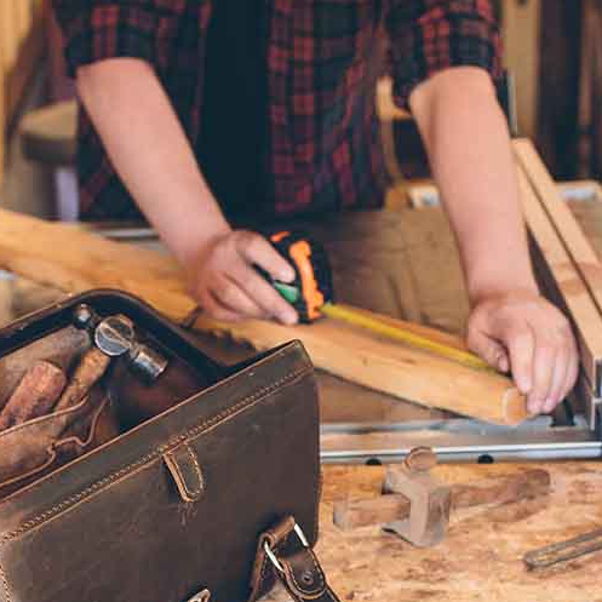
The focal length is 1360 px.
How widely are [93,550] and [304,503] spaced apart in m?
0.28

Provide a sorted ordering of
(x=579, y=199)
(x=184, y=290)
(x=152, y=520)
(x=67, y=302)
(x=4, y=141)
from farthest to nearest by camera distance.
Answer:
(x=4, y=141)
(x=579, y=199)
(x=184, y=290)
(x=67, y=302)
(x=152, y=520)

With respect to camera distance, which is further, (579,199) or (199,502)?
(579,199)

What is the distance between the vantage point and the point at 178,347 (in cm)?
131

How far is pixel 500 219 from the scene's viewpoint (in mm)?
1747

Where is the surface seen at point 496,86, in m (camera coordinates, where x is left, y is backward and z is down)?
(-0.28, -1.95, -0.31)

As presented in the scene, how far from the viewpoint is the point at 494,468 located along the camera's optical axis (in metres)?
1.48

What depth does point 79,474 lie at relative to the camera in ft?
3.32

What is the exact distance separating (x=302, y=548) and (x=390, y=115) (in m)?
2.90

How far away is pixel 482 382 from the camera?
1.54 metres

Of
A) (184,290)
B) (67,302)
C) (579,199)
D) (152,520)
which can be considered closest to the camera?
(152,520)

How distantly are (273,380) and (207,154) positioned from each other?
43.7 inches

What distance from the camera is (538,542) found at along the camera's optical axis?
1.35 m

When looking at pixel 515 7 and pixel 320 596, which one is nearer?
pixel 320 596

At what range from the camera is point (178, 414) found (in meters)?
1.10

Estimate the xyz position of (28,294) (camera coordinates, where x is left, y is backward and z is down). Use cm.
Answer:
(41, -203, -1)

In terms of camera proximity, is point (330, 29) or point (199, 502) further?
point (330, 29)

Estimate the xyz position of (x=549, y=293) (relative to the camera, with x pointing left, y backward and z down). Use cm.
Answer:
(-31, -174, -1)

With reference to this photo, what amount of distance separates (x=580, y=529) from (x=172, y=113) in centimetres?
85

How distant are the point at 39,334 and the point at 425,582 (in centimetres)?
44

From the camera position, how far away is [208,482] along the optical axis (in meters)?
1.11

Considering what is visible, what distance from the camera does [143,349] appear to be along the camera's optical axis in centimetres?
129

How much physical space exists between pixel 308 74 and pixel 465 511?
93 centimetres
